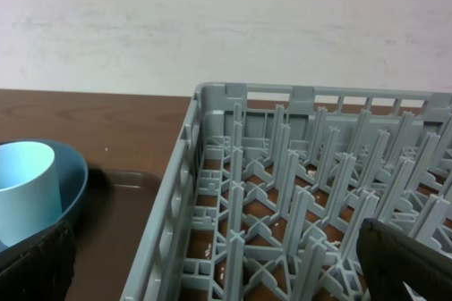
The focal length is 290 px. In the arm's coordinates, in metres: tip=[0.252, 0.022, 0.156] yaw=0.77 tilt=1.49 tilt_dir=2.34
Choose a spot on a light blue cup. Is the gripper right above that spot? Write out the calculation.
Light blue cup: pixel (6, 179)
Where the gripper would land: below the image
Offset right in the image ~ -0.199 m
Offset up in the image ~ 0.158 m
Image right, in the arm's axes = (cos(yaw), sin(yaw)) = (cos(0.77), sin(0.77)) = (0.718, 0.696)
Image up, in the arm's axes = (-sin(yaw), cos(yaw)) = (-0.696, 0.718)
Move = offset right * image right + offset up * image up = -0.199 * (0.718, 0.696) + 0.158 * (-0.696, 0.718) = (-0.253, -0.025) m
Target = tip + move = (0.252, 0.022) + (-0.253, -0.025) = (-0.001, -0.003) m
Distance to move = sqrt((-0.253)**2 + (-0.025)**2) = 0.254 m
Lined up (within 0.02 m)? 0.254 >= 0.02, so no
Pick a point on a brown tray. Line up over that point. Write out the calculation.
Brown tray: pixel (121, 190)
Where the gripper would land: below the image
Offset right in the image ~ -0.112 m
Offset up in the image ~ 0.218 m
Image right, in the arm's axes = (cos(yaw), sin(yaw)) = (cos(0.77), sin(0.77)) = (0.718, 0.696)
Image up, in the arm's axes = (-sin(yaw), cos(yaw)) = (-0.696, 0.718)
Move = offset right * image right + offset up * image up = -0.112 * (0.718, 0.696) + 0.218 * (-0.696, 0.718) = (-0.232, 0.079) m
Target = tip + move = (0.252, 0.022) + (-0.232, 0.079) = (0.020, 0.101) m
Distance to move = sqrt((-0.232)**2 + 0.079**2) = 0.245 m
Lined up to begin with (within 0.02 m)? 0.245 >= 0.02, so no
